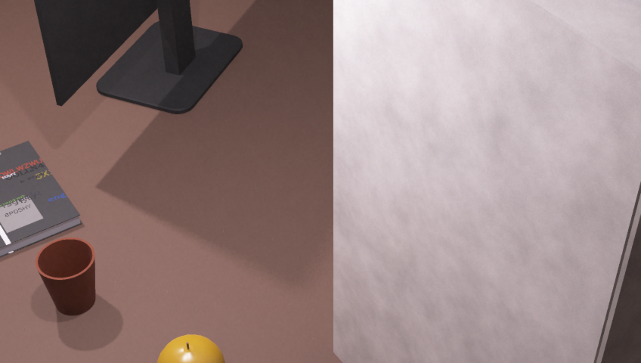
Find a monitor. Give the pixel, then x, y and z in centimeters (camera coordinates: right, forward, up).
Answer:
(144,63), at (-28.5, 170.1, 19.2)

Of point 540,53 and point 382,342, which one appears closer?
point 540,53

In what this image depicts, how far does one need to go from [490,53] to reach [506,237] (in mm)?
162

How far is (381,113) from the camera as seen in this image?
3.106 feet

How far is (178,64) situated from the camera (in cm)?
166.3

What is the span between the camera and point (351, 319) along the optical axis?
1.181 metres

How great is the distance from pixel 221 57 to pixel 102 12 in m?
0.291

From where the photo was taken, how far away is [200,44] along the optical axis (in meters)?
1.739

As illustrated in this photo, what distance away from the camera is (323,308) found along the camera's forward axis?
4.322 ft

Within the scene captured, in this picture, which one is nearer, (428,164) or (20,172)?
(428,164)

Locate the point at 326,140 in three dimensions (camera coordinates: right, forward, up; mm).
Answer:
(8, 1566, 61)

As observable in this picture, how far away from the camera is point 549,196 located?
78.6 centimetres

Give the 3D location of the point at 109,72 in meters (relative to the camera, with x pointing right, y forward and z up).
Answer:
(-0.338, 1.683, 0.175)

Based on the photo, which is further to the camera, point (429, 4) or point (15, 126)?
point (15, 126)

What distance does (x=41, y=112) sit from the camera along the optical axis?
1.623 metres

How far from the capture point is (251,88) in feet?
5.458

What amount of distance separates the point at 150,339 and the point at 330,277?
24.3 centimetres

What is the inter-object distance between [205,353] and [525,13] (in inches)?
24.04
